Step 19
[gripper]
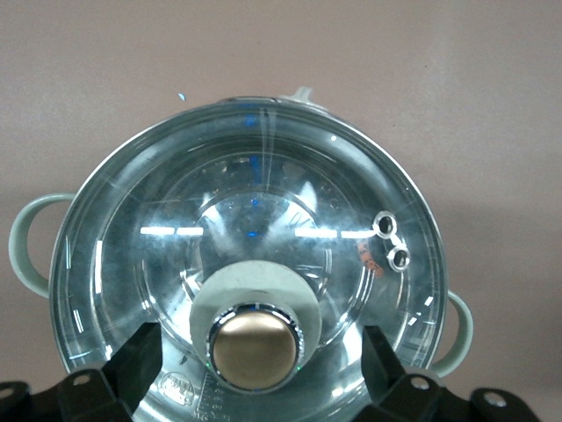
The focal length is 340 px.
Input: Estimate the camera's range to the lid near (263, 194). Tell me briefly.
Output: Approximately 8.0 inches.
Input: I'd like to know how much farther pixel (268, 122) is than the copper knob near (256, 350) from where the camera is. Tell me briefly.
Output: 1.7 inches.
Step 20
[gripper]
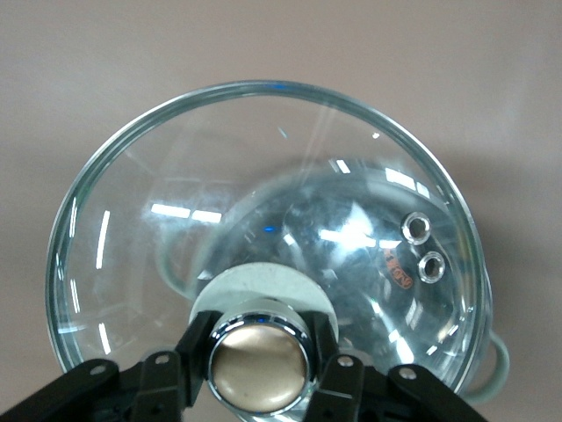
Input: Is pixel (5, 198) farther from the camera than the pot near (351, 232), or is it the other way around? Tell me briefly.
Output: Probably pixel (5, 198).
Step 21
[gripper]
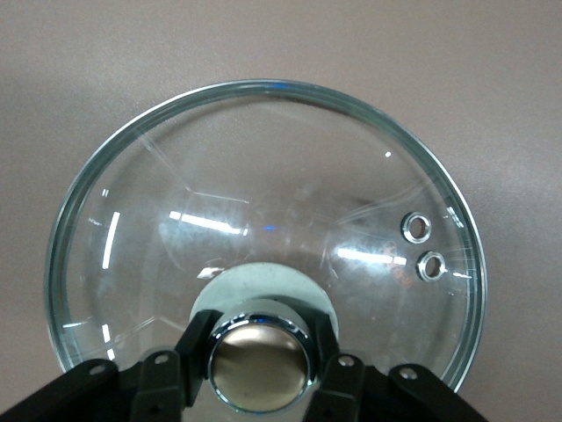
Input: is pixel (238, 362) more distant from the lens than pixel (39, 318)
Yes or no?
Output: No
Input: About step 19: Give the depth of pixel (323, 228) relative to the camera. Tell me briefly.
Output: Close to 8.2 inches.
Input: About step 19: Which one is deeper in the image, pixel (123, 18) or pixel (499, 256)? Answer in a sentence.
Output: Pixel (499, 256) is the more distant one.
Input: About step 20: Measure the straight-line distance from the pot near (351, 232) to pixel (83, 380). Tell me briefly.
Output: 5.9 inches or so.
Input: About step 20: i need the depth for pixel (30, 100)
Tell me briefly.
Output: Looks like 14.8 inches.
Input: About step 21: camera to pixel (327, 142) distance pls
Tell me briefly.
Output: About 7.0 inches from the camera.
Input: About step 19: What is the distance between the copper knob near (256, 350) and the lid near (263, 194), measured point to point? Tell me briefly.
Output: Straight line: 3.6 inches.
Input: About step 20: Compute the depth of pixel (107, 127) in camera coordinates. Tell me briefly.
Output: Maybe 14.9 inches.
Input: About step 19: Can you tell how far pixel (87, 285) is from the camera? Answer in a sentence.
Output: The camera is 7.9 inches from pixel (87, 285).
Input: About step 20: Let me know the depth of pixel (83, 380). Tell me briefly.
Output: Maybe 4.0 inches.
